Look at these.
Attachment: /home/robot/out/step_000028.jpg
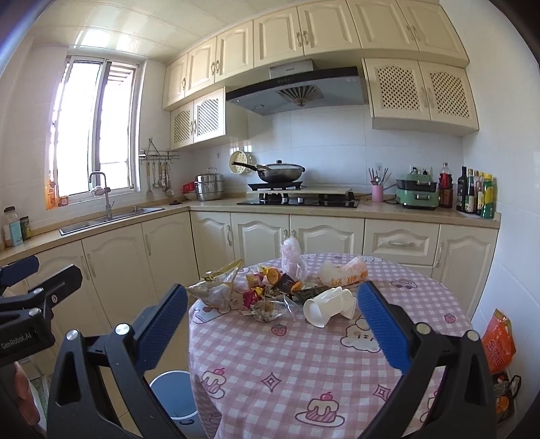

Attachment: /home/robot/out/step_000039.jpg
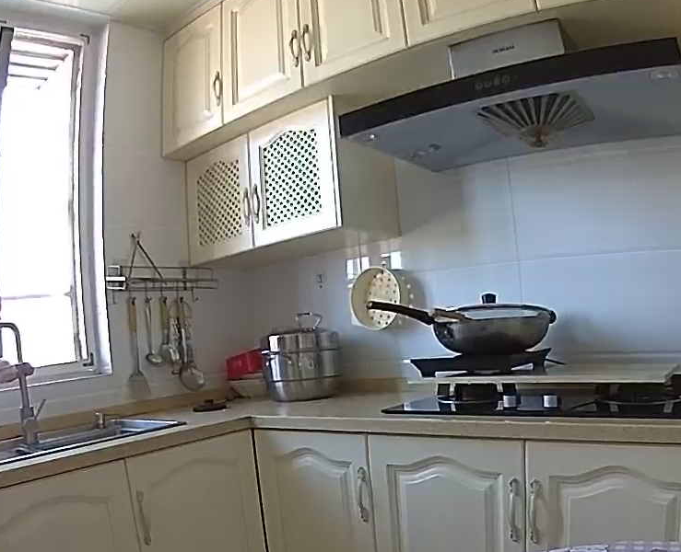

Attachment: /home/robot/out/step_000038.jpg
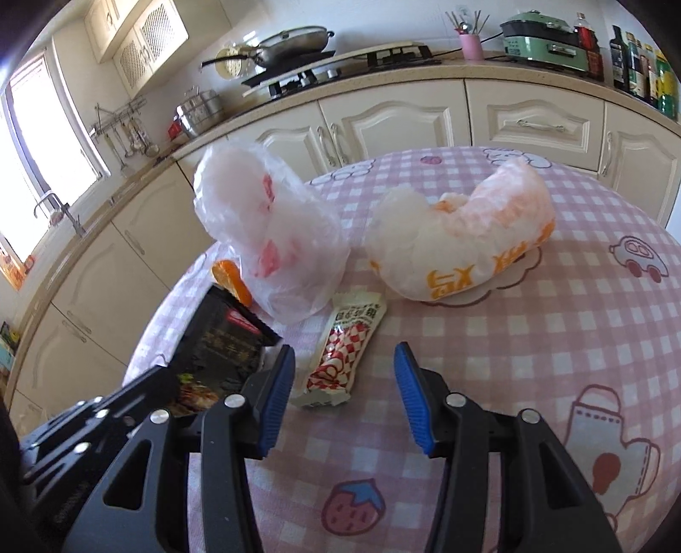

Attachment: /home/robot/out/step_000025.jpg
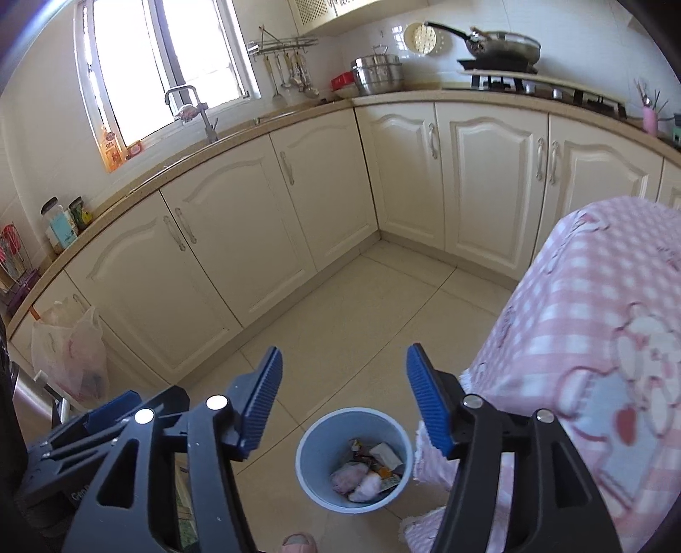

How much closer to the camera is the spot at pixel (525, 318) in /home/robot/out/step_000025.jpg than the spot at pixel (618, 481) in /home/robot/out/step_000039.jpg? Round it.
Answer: 75 cm.
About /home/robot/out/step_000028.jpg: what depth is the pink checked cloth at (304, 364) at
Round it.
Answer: About 24 cm.
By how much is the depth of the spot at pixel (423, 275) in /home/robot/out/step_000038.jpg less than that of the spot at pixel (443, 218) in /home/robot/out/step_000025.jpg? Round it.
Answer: 91 cm.
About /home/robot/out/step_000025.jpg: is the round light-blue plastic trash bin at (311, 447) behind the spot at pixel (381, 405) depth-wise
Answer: No.
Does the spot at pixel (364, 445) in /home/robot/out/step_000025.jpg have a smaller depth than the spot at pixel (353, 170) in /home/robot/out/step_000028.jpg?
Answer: Yes.
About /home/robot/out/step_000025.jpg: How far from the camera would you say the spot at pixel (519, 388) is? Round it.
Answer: About 11 cm.
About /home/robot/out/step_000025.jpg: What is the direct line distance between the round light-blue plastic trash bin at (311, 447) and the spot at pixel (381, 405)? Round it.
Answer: About 33 cm.
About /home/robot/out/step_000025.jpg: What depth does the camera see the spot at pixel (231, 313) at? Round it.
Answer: About 99 cm.
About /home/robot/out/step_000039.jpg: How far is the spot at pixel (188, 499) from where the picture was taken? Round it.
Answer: About 136 cm.
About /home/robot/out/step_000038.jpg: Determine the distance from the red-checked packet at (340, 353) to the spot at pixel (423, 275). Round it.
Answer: About 6 cm.
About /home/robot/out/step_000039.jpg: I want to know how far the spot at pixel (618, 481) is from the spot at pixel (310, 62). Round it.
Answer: About 145 cm.
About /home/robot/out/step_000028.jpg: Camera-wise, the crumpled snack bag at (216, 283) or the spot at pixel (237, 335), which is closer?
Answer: The spot at pixel (237, 335).
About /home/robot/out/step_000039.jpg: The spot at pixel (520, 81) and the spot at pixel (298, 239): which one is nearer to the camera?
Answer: The spot at pixel (520, 81).
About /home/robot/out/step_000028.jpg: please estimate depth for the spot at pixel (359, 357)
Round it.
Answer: About 24 cm.
